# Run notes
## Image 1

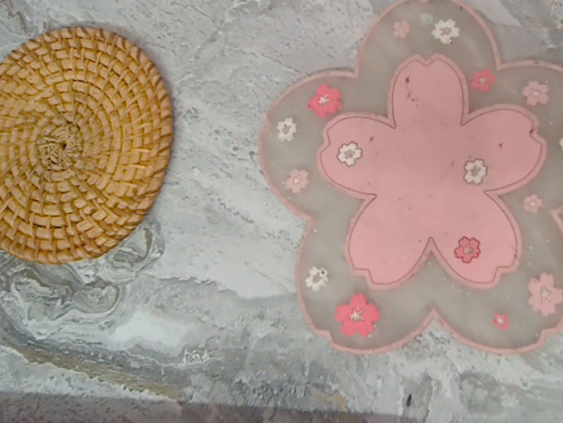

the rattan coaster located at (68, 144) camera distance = 28.3 centimeters
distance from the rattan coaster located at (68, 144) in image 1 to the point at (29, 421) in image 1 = 11.8 centimeters
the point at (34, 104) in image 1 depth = 29.1 centimeters
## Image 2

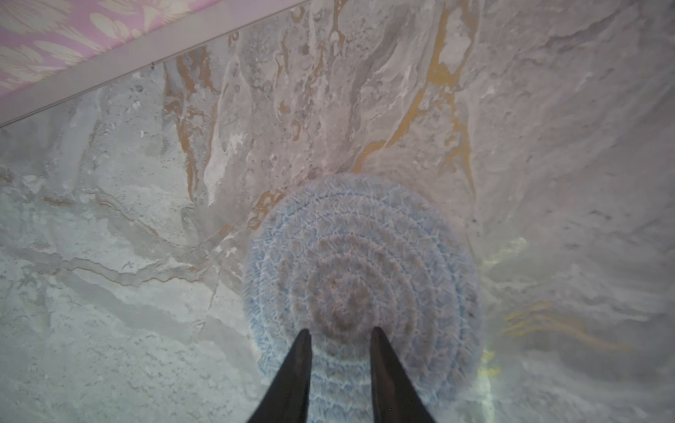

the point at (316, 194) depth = 11.2 centimeters
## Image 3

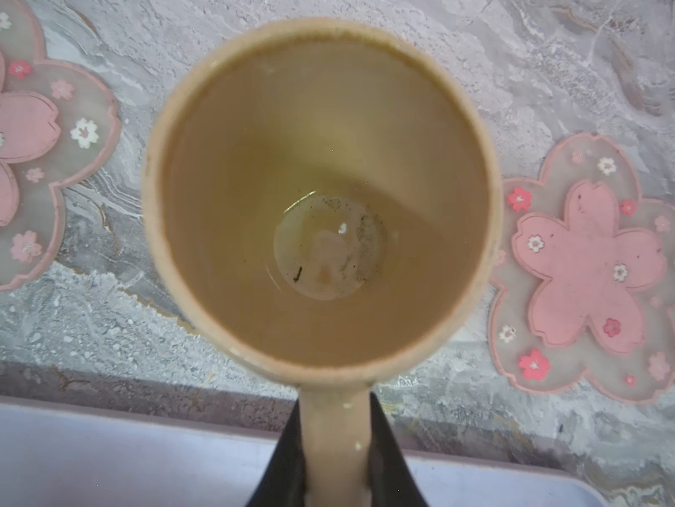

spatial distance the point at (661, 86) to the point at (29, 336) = 40.6 centimeters
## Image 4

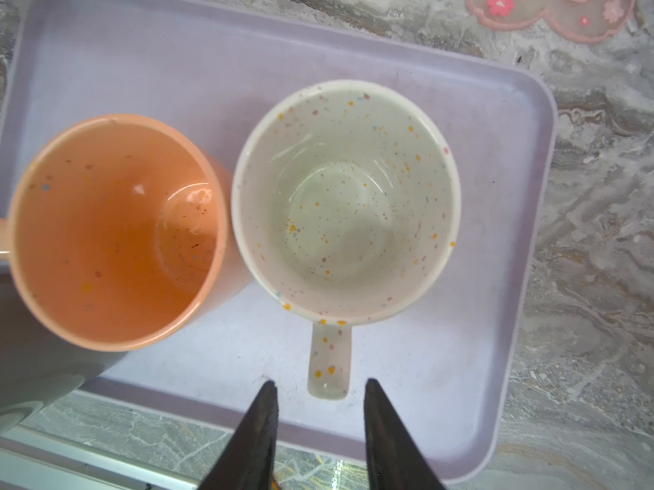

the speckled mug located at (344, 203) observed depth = 19.6 centimeters
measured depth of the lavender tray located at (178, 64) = 19.8 centimeters
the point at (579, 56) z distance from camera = 20.5 centimeters
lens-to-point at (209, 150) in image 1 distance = 26.7 centimeters
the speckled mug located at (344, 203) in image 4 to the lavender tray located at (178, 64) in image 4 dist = 15.7 centimeters
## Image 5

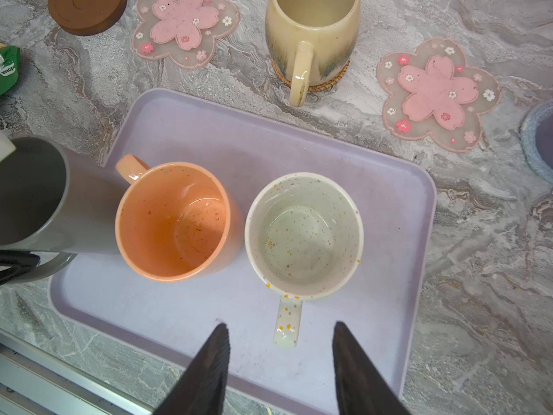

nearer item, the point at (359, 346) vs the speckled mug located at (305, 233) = The point at (359, 346)
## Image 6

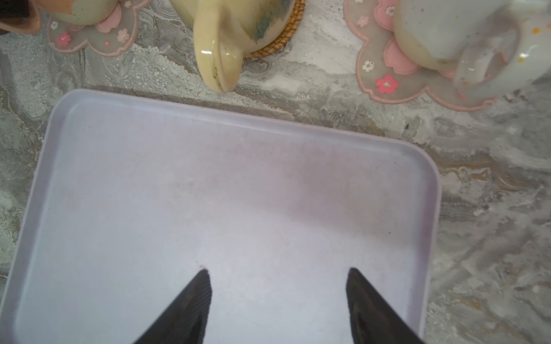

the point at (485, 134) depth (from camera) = 17.2 centimeters
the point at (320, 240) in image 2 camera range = 11.1 centimeters
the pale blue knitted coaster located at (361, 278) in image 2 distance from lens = 10.6 centimeters
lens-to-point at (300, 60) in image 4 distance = 19.9 centimeters
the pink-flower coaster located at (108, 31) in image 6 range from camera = 23.0 centimeters
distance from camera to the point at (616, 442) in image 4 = 20.7 centimeters
